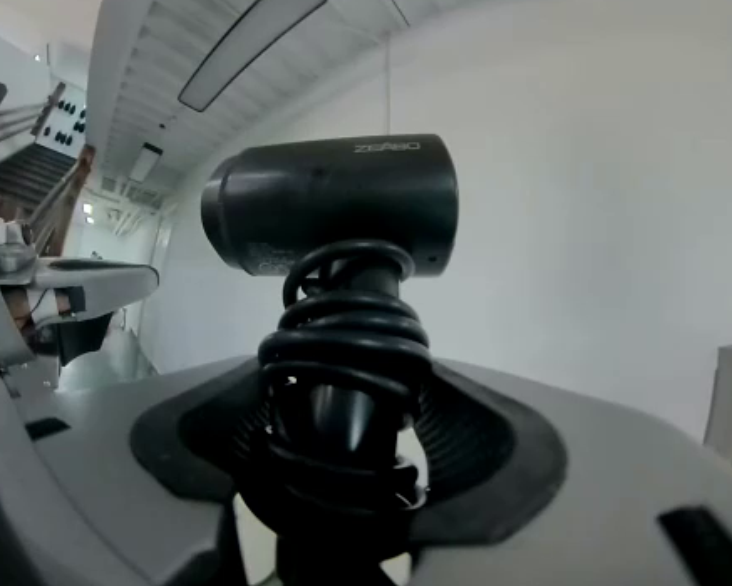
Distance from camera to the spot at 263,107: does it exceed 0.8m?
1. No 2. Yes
2.
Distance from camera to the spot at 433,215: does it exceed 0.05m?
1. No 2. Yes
2.
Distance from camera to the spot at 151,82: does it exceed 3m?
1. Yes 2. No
2.
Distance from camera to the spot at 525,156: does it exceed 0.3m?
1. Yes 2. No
1.
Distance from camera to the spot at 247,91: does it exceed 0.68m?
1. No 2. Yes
2.
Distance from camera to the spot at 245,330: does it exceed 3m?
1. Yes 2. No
2.
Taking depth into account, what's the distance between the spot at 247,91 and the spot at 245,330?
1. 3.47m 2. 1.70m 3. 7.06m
2.
